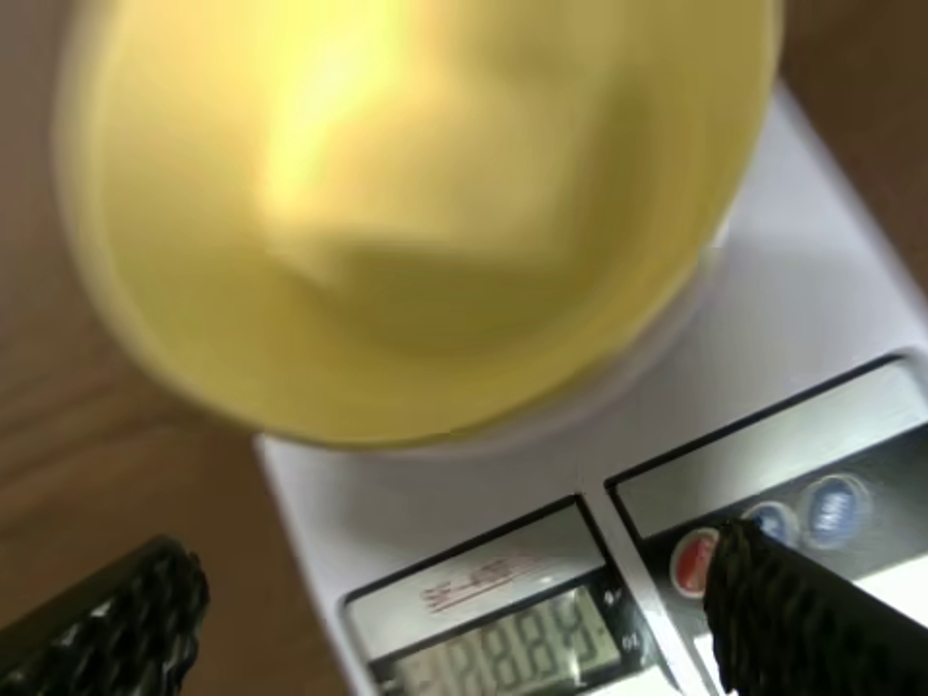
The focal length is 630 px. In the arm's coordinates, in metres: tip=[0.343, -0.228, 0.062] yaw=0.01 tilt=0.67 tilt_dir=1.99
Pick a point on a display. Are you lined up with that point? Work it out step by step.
Display: pixel (507, 629)
Where the gripper would land if lowered straight down: (521, 527)
Gap right in the picture ≈ -0.004 m
Gap up in the picture ≈ -0.024 m
Picture right, in the arm's axes = (cos(yaw), sin(yaw)) = (cos(0.01), sin(0.01)) = (1.000, 0.010)
Picture up, in the arm's axes = (-sin(yaw), cos(yaw)) = (-0.010, 1.000)
Move = gap right · picture right + gap up · picture up = -0.004 · (1.000, 0.010) + (-0.024) · (-0.010, 1.000) = (-0.004, -0.024) m
Goal = tip + move = (0.343, -0.228) + (-0.004, -0.024) = (0.339, -0.252) m
Length of the move = √((-0.004)² + (-0.024)²) = 0.024 m
Lined up (within 0.02 m)? 0.024 ≥ 0.02, so no
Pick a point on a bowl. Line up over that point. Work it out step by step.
Bowl: pixel (410, 213)
Where the gripper would land if lowered straight down: (521, 527)
Gap right in the picture ≈ -0.021 m
Gap up in the picture ≈ 0.071 m
Picture right, in the arm's axes = (cos(yaw), sin(yaw)) = (cos(0.01), sin(0.01)) = (1.000, 0.010)
Picture up, in the arm's axes = (-sin(yaw), cos(yaw)) = (-0.010, 1.000)
Move = gap right · picture right + gap up · picture up = -0.021 · (1.000, 0.010) + 0.071 · (-0.010, 1.000) = (-0.022, 0.071) m
Goal = tip + move = (0.343, -0.228) + (-0.022, 0.071) = (0.321, -0.157) m
Length of the move = √((-0.022)² + 0.071²) = 0.074 m
Lined up before moving (within 0.02 m)? 0.074 ≥ 0.02, so no
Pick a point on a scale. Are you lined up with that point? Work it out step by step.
Scale: pixel (760, 368)
Where the gripper would land if lowered straight down: (521, 527)
Gap right in the picture ≈ 0.053 m
Gap up in the picture ≈ 0.035 m
Picture right, in the arm's axes = (cos(yaw), sin(yaw)) = (cos(0.01), sin(0.01)) = (1.000, 0.010)
Picture up, in the arm's axes = (-sin(yaw), cos(yaw)) = (-0.010, 1.000)
Move = gap right · picture right + gap up · picture up = 0.053 · (1.000, 0.010) + 0.035 · (-0.010, 1.000) = (0.053, 0.036) m
Goal = tip + move = (0.343, -0.228) + (0.053, 0.036) = (0.396, -0.192) m
Length of the move = √(0.053² + 0.036²) = 0.064 m
Lined up (within 0.02 m)? 0.064 ≥ 0.02, so no
